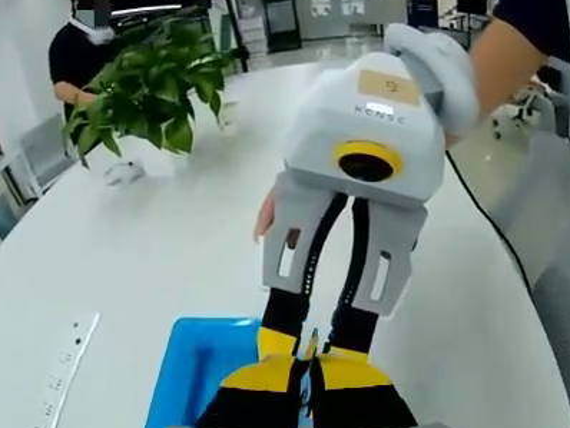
Operator: Please give distance of the point at column 344, row 33 from the potted plant at column 148, row 90. [mm] No need to be exact.
Robot: 6153 millimetres
Operator: Please give distance of the point at column 239, row 45 from the point at column 185, row 301. [mm] No need to be exact.
Robot: 1733 millimetres
Operator: Please give distance of the point at column 300, row 47 from the point at column 201, row 129. [mm] No need to be exact.
Robot: 5795 millimetres
Operator: Please give distance of the point at column 70, row 334 from the point at column 275, row 265. [mm] No need to be exact.
Robot: 387 millimetres
Operator: Work out whether the point at column 275, row 265 or the potted plant at column 148, row 90 is the more distant one.
Robot: the potted plant at column 148, row 90
Operator: Depth to the point at column 239, row 45, please. [mm] No need to be exact.
Robot: 1647 millimetres
